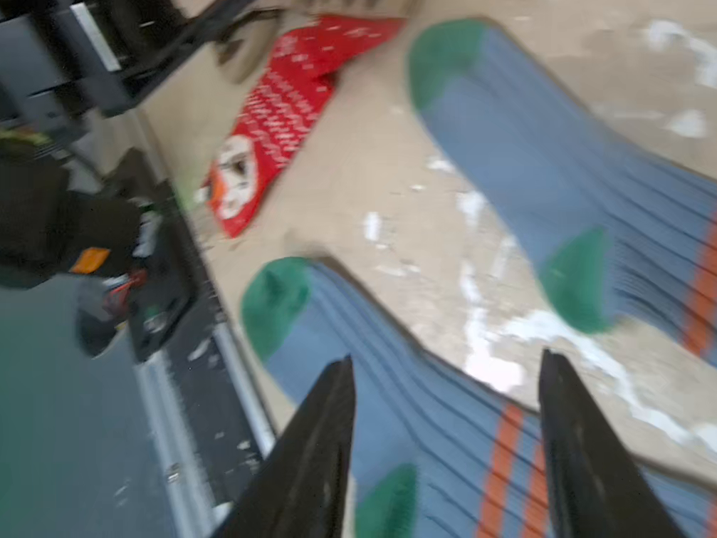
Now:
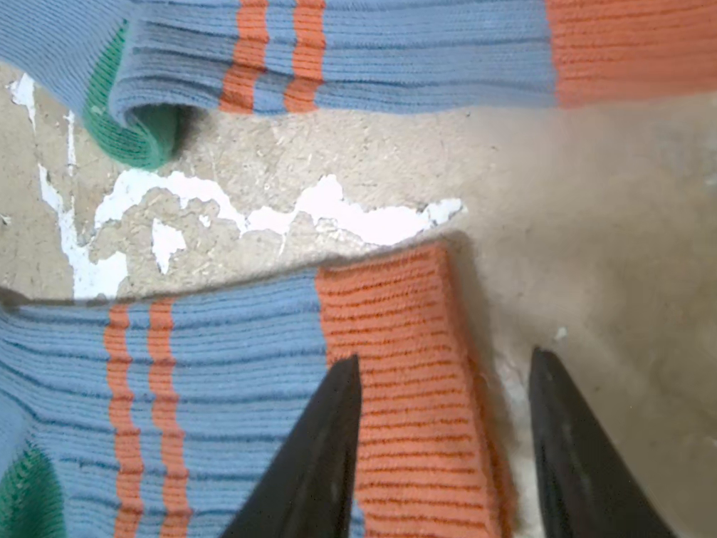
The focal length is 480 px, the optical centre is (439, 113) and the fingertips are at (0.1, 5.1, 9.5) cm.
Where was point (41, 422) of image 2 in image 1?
[420, 447]
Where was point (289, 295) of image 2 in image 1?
[680, 499]
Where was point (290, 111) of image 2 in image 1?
out of view
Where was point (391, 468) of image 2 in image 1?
out of view
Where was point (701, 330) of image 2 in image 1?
out of view
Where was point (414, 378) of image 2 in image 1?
out of view
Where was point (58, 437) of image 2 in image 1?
[432, 467]
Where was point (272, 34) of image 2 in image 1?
out of view
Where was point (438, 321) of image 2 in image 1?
out of view
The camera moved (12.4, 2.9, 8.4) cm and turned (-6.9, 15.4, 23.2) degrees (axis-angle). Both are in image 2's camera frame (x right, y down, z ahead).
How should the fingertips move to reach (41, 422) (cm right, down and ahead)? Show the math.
Match in image 1: (420, 447)
Lens distortion: small
Corrected for the turn = (420, 447) rotated by (6.9, -15.4, -23.2) degrees = (413, 378)
Disparity in x = 413 - 41 = 372 px
Pixels from centre = 413 - 439 = -26 px
Depth = (focal length · move right - pixels from centre · move ahead) / disparity = (480 · 12.4 - (-26) · 8.4) / 372 = (5952 - (-218.4)) / 372 = 6170.4 / 372 = 16.6 cm
Right of the camera ≈ -13.8 cm
Down from the camera ≈ 10.0 cm
From the fingertips = (right, down, depth) - fingertips = (-13.8, 10.0, 16.6) - (0.1, 5.1, 9.5) = (-13.9, 4.9, 7.1) cm
Between the fingers? no
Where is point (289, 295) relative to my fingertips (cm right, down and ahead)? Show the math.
Match in image 1: (680, 499)
Lens distortion: small
Corrected for the turn = (680, 499) rotated by (6.9, -15.4, -23.2) degrees = (622, 299)
Disparity in x = 622 - 289 = 333 px
Pixels from centre = 622 - 439 = 183 px
Depth = (focal length · move right - pixels from centre · move ahead) / disparity = (480 · 12.4 - 183 · 8.4) / 333 = (5952 - 1537.2) / 333 = 4414.8 / 333 = 13.3 cm
Right of the camera ≈ -4.1 cm
Down from the camera ≈ 4.7 cm
From the fingertips = (right, down, depth) - fingertips = (-4.1, 4.7, 13.3) - (0.1, 5.1, 9.5) = (-4.2, -0.4, 3.8) cm
Between the fingers? no
